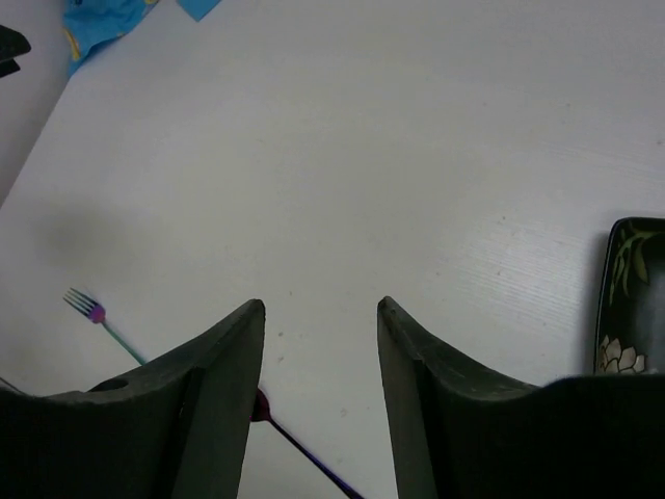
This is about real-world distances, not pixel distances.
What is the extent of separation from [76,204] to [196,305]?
0.889 feet

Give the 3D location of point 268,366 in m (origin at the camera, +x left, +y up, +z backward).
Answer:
(0.073, -0.127, -0.457)

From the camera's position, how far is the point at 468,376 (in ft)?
0.254

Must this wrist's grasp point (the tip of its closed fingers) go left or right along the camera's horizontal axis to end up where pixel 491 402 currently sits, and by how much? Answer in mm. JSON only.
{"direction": "right", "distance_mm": 21}

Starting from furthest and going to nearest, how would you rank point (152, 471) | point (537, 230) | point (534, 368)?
point (537, 230) > point (534, 368) > point (152, 471)

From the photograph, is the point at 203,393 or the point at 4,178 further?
the point at 4,178

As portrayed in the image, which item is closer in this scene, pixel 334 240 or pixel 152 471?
pixel 152 471

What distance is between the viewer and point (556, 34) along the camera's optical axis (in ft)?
1.534

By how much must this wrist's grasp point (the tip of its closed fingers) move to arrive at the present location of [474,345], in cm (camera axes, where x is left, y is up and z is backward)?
(-14.3, -7.3, -25.4)

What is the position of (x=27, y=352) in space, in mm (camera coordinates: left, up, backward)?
(419, -137, -554)

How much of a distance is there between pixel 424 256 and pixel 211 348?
0.366 m

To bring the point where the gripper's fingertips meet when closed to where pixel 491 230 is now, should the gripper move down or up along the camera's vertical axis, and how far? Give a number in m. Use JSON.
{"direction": "up", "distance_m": 0.042}

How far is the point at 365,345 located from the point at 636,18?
1.527 ft

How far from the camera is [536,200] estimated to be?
1.387 feet

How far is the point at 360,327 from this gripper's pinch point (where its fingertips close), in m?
0.298

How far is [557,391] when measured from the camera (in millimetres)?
35

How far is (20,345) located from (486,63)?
0.711 meters

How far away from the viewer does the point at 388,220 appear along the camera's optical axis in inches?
18.15

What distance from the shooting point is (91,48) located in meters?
0.685

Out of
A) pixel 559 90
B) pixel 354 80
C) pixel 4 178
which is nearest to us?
pixel 559 90

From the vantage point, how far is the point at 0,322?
580mm

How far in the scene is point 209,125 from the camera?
1.869ft

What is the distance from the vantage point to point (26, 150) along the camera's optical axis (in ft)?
2.209

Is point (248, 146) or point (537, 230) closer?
point (537, 230)

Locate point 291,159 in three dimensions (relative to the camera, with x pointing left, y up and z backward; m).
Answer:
(0.054, 0.117, -0.517)

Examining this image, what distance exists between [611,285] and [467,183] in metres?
0.169

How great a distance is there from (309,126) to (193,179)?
17.1 centimetres
